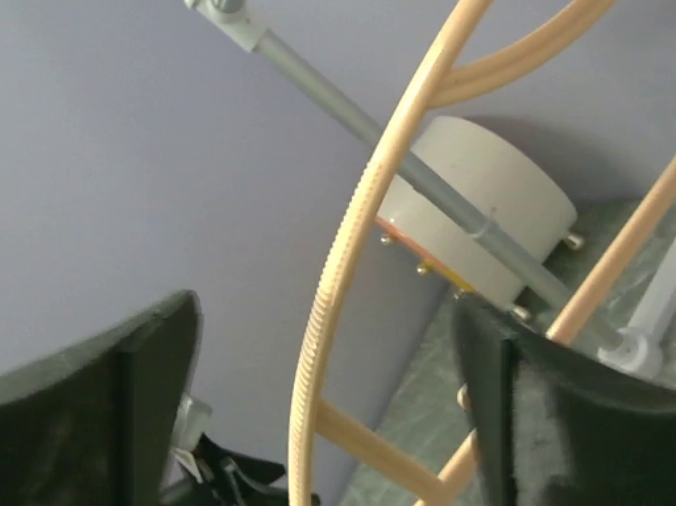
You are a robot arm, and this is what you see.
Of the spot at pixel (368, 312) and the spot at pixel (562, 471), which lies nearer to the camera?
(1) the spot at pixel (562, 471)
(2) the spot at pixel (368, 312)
(1)
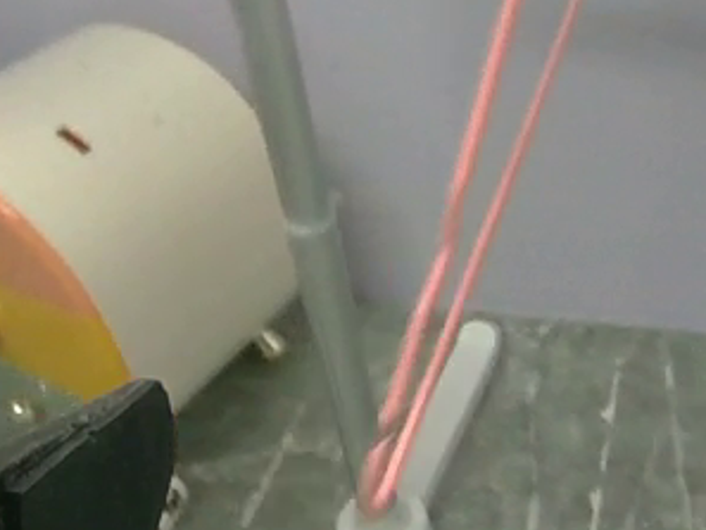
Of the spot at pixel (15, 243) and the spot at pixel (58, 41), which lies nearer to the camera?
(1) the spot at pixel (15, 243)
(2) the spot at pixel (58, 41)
(1)
